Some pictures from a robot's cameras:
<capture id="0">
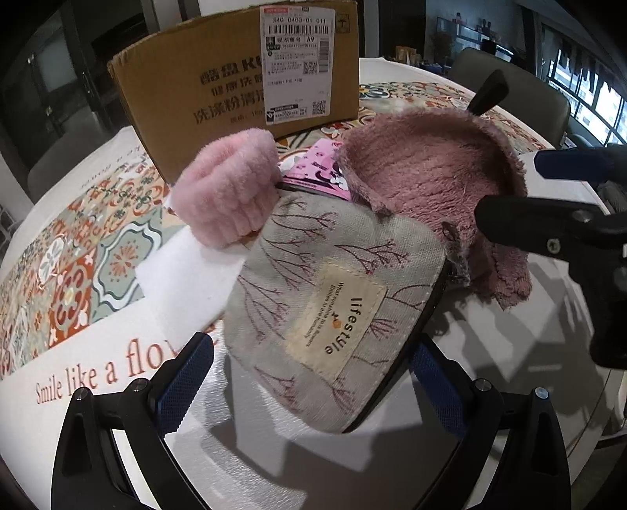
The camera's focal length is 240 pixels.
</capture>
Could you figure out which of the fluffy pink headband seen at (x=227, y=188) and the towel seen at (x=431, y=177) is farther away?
The fluffy pink headband
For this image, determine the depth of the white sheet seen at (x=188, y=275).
Around 0.149 meters
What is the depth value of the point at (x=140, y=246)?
Around 0.173 meters
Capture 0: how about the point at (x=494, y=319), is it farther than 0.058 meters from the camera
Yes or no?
Yes
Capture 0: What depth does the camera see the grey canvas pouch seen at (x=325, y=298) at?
Around 0.104 meters
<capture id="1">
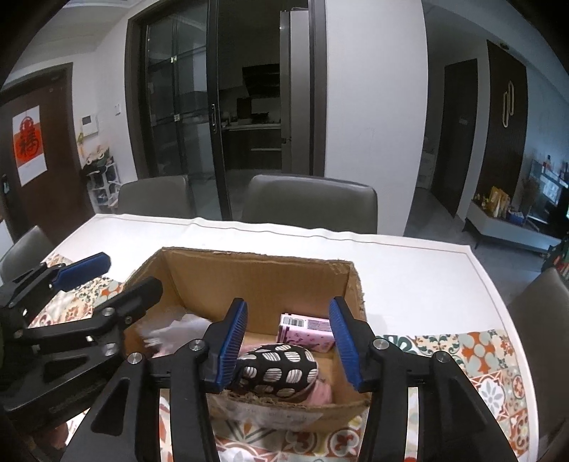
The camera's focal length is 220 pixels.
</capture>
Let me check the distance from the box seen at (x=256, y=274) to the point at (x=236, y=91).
Around 3.666 meters
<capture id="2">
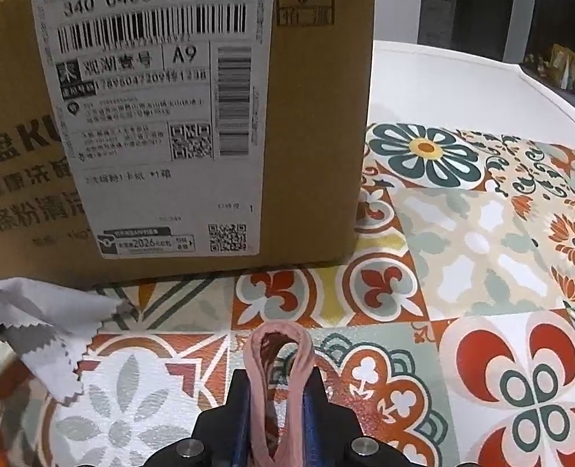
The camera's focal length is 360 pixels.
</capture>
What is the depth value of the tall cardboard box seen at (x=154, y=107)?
Around 0.108 meters
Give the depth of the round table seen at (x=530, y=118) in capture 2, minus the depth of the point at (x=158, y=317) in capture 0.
0.197 meters
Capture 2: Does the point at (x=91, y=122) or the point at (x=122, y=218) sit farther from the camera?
The point at (x=122, y=218)
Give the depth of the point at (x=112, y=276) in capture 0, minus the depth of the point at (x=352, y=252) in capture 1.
-0.323 meters
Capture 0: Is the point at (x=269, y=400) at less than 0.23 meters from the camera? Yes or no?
Yes
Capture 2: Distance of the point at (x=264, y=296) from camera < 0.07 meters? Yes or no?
No
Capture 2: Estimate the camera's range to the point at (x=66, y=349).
Around 0.136 meters
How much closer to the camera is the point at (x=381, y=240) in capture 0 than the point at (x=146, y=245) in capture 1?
0.427 meters
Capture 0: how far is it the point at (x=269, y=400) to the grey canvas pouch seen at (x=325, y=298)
Around 0.061 meters
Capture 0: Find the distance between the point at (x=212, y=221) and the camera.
Around 0.131 meters
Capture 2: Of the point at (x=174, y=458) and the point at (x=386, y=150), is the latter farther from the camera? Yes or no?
Yes
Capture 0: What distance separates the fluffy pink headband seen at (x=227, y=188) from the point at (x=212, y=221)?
Around 0.023 meters
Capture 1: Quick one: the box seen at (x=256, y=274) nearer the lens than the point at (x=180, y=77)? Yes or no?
Yes
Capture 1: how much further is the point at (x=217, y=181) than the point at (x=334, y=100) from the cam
Around 0.542 meters
